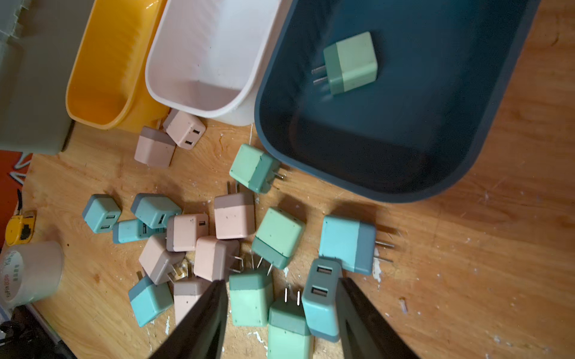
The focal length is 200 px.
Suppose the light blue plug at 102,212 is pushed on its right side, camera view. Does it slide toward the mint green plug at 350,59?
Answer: no
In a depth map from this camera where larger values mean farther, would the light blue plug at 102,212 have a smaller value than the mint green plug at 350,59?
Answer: no
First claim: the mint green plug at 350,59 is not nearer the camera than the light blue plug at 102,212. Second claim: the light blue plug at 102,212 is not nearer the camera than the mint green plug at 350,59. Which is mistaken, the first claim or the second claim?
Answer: the first claim
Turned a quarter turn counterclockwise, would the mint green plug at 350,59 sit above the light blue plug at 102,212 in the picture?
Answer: yes
